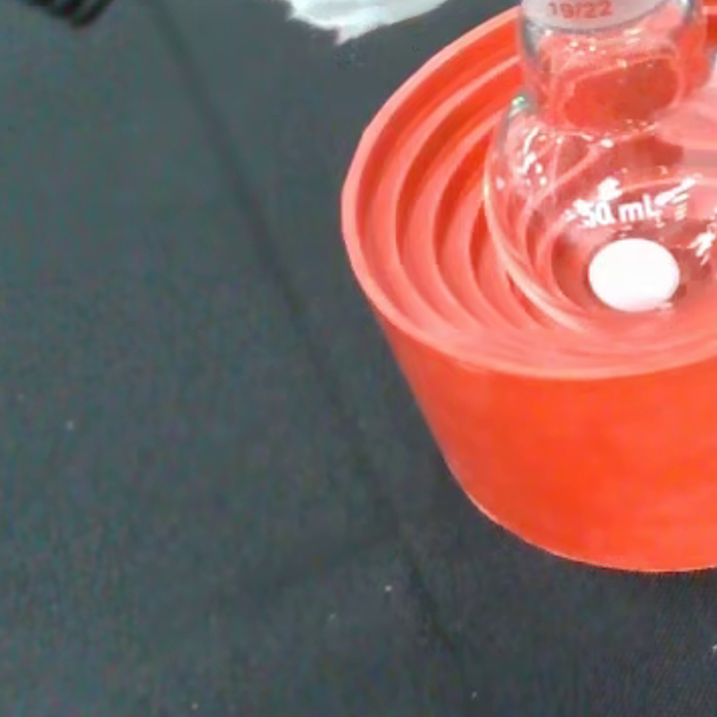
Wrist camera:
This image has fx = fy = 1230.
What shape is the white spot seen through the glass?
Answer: Oval, nearly round
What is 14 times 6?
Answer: 84
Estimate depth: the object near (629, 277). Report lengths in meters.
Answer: 0.179 m
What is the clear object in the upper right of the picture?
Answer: It is a glass flask.
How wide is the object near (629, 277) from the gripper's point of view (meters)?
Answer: 0.013 m
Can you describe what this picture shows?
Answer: A clear glass flask sits in a red-orange ringed holder on a dark surface, with a bit of something white and something black at the top edge.
